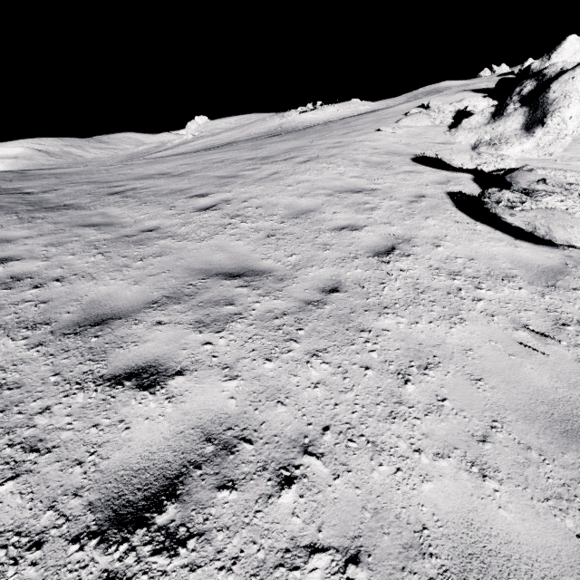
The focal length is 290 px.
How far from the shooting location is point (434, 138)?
11.0 m

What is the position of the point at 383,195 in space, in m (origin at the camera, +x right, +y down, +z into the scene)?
(2.11, -2.13, 6.52)

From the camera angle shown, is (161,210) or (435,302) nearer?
(435,302)

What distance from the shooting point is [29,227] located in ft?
20.4

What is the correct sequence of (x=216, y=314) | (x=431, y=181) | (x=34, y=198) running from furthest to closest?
(x=34, y=198)
(x=431, y=181)
(x=216, y=314)

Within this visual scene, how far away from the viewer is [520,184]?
238 inches

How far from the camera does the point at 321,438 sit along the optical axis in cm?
210

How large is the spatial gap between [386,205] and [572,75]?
8107 millimetres

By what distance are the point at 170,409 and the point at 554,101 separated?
1299 centimetres

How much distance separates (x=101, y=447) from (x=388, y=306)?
2.98 meters

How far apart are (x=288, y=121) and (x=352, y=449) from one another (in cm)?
4729

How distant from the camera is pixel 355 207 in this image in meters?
6.07

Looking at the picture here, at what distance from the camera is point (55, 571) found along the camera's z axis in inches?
59.1

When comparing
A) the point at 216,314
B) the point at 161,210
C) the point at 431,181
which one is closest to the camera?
the point at 216,314

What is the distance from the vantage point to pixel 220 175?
9375mm

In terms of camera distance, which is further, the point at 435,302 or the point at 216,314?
the point at 435,302

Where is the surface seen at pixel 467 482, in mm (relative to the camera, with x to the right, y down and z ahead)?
(1153, 1254, 1888)

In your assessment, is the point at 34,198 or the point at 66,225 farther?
the point at 34,198

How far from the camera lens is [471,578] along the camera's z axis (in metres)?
1.51

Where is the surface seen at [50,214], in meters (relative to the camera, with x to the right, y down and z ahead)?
(-5.81, -1.83, 7.03)

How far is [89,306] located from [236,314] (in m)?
1.83

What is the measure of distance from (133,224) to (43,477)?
537cm

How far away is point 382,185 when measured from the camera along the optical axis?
7.11 m
